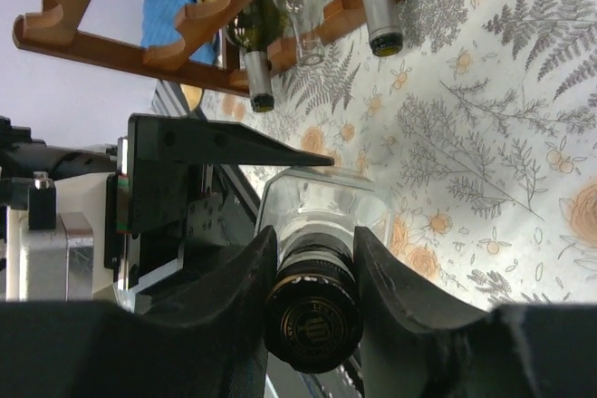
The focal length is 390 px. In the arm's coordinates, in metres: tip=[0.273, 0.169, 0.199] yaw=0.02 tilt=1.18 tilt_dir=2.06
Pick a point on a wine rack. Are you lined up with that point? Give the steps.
Wine rack: at (47, 34)
Spot straight below the gripper: (316, 233)
Offset right in the picture ≈ -0.319 m
Offset up in the picture ≈ 0.181 m
Picture right, in the arm's axes = (cos(yaw), sin(yaw)) = (cos(0.02), sin(0.02)) = (1.000, 0.020)
Picture up, in the arm's axes = (-sin(yaw), cos(yaw)) = (-0.020, 1.000)
Move = offset right × picture right + offset up × picture up = -0.319 × (1.000, 0.020) + 0.181 × (-0.020, 1.000) = (-0.323, 0.175) m
Target = tip + move = (0.273, 0.169) + (-0.323, 0.175) = (-0.050, 0.344) m
Length of the move = √((-0.323)² + 0.175²) = 0.367 m
Lined up (within 0.02 m)? 0.367 ≥ 0.02, so no
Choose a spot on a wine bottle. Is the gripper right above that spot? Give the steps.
Wine bottle: at (390, 35)
Spot straight below the gripper: (316, 233)
Offset right in the picture ≈ -0.083 m, after correcting for the viewing angle (in raw pixels, the point is right of the landing spot)
Offset up in the picture ≈ 0.161 m
Picture right, in the arm's axes = (cos(yaw), sin(yaw)) = (cos(0.02), sin(0.02)) = (1.000, 0.020)
Picture up, in the arm's axes = (-sin(yaw), cos(yaw)) = (-0.020, 1.000)
Move = offset right × picture right + offset up × picture up = -0.083 × (1.000, 0.020) + 0.161 × (-0.020, 1.000) = (-0.086, 0.159) m
Target = tip + move = (0.273, 0.169) + (-0.086, 0.159) = (0.187, 0.328) m
Length of the move = √((-0.086)² + 0.159²) = 0.181 m
Lined up (within 0.02 m)? 0.181 ≥ 0.02, so no
